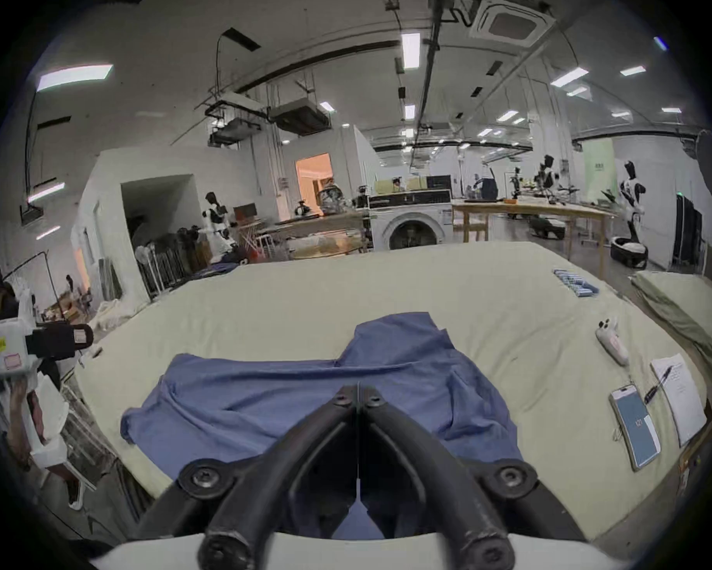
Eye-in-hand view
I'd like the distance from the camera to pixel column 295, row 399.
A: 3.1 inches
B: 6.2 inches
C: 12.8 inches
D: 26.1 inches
C
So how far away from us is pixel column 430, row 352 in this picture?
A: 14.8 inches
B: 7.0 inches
A
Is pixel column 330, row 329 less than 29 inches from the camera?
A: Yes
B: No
A
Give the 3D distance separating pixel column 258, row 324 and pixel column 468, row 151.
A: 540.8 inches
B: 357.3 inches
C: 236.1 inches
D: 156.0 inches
B
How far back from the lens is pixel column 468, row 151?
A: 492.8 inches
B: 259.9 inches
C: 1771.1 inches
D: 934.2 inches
B
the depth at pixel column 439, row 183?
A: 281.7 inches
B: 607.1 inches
A
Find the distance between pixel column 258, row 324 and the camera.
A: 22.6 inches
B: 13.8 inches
A
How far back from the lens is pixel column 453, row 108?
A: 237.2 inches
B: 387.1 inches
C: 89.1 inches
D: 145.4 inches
A
